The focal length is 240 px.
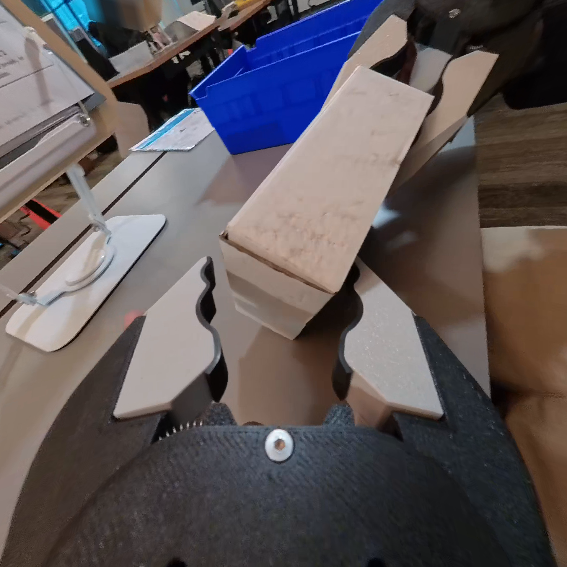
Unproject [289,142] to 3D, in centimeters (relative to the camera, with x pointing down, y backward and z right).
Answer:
(-22.6, -38.1, 1.0)

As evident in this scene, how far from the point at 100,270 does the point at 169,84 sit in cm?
261.0

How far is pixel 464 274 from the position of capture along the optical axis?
0.174 meters

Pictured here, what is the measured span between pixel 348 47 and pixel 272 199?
0.939 feet

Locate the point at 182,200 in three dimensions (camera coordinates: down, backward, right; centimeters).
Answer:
(-13.7, -39.1, -16.5)

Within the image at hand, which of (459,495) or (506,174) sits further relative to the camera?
(506,174)

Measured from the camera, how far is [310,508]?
42 mm

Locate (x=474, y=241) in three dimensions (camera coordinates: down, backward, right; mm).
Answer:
(-33, -186, 149)

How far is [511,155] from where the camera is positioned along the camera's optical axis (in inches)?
46.25

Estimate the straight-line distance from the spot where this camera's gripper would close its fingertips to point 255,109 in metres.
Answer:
0.311

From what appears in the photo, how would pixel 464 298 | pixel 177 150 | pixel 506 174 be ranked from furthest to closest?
pixel 506 174 > pixel 177 150 > pixel 464 298

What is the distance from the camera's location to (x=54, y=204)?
3161 mm

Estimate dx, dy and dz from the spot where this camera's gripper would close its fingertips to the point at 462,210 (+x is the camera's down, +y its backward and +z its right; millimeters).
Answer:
(-49, -54, 155)

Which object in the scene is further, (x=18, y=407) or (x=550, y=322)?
(x=18, y=407)

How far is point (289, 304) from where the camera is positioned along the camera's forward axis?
0.409 ft

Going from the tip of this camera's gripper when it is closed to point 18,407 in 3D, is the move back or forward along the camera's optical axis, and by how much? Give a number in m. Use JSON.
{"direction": "forward", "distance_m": 0.086}

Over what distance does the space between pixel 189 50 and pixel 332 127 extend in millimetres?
3018

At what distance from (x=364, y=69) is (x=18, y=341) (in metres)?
0.470

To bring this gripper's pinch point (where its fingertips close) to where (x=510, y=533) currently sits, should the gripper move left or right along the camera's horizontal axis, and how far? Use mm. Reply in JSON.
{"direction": "right", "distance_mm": 40}

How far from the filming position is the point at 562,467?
0.518ft

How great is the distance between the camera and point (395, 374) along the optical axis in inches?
2.73

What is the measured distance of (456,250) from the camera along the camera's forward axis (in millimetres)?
186

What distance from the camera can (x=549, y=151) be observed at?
43.83 inches

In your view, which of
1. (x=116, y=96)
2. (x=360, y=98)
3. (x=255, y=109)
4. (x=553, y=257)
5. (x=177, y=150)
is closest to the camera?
(x=360, y=98)

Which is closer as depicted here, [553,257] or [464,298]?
[464,298]

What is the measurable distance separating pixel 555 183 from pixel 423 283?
4.602 feet

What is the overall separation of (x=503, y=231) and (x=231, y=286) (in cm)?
32.6
